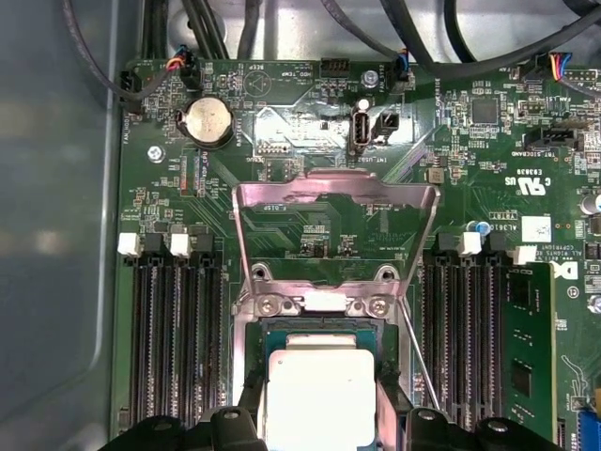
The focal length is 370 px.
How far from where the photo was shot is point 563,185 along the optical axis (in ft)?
0.545

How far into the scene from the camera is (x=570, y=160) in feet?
0.547

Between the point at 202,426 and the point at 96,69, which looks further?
the point at 96,69

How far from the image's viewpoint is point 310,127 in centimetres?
16.8

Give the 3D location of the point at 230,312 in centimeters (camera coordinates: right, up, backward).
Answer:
(-3.0, -3.5, -16.1)

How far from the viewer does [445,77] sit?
0.518ft

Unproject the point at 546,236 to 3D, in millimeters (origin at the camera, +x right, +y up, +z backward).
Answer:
(111, -3, -165)

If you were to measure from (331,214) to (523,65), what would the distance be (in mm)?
112

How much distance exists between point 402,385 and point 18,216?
0.156 metres

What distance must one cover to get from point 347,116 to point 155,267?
0.352 feet

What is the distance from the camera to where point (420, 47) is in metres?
0.139

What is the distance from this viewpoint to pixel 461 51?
17.3 centimetres

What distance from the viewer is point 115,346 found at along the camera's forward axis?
16.0 centimetres

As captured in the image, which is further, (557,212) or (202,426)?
(557,212)

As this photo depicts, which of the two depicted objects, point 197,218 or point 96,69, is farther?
point 197,218

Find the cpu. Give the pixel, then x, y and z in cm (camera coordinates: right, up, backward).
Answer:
[319, 393], at (0.8, -6.4, -14.6)

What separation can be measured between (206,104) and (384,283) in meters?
0.110

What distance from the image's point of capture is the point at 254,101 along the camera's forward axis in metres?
0.168
